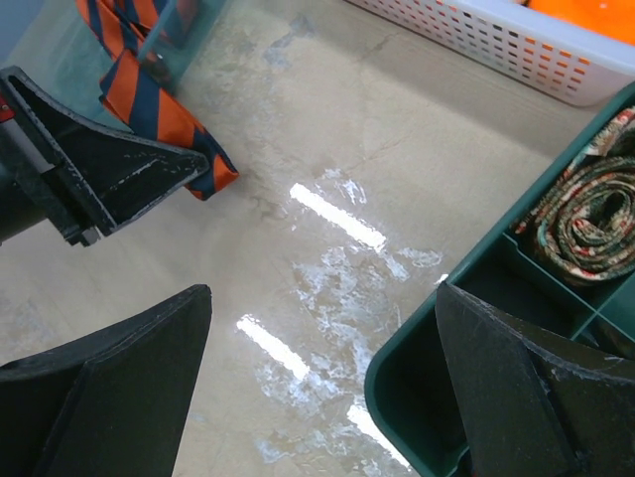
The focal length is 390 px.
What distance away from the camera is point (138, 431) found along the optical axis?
0.092 m

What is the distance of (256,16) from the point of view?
15.07 inches

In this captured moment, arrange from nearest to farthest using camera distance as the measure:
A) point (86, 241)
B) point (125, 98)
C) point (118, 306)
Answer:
1. point (86, 241)
2. point (125, 98)
3. point (118, 306)

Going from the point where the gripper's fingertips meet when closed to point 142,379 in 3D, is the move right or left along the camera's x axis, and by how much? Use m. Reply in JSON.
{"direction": "left", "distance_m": 0.043}

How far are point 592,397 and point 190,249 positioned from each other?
33.2 centimetres

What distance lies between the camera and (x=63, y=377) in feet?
0.214

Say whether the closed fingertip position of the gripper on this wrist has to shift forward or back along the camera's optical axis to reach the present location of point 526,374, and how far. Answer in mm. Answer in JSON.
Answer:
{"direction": "back", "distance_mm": 68}

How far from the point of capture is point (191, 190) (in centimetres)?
28.8

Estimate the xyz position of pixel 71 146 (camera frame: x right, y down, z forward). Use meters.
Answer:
(-0.146, -0.057, 0.223)

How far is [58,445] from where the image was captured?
6.5 cm

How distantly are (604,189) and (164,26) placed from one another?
34.0 cm

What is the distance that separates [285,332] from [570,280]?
199 mm

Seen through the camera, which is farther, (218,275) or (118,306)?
(118,306)

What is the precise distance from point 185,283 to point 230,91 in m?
0.186

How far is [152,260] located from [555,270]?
0.321 meters

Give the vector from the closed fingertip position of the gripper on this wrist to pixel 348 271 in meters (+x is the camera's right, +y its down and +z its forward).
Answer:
(0.020, 0.003, 0.155)

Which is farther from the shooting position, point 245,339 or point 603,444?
point 245,339

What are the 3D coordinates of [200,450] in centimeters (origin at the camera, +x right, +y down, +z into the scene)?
(-9.9, 16.4, 30.9)

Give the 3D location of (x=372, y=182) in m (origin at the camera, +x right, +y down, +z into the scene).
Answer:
(0.038, -0.050, 0.314)

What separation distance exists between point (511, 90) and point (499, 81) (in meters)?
0.012

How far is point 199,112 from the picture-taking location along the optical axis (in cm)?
37.8

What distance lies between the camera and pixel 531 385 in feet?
0.260

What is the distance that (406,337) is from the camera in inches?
8.02

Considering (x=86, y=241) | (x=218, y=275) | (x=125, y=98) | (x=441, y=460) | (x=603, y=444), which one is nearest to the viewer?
(x=603, y=444)

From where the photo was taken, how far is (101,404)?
0.076 meters

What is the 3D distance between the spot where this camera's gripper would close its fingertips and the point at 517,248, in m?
0.118

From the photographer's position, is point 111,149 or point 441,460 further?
point 111,149
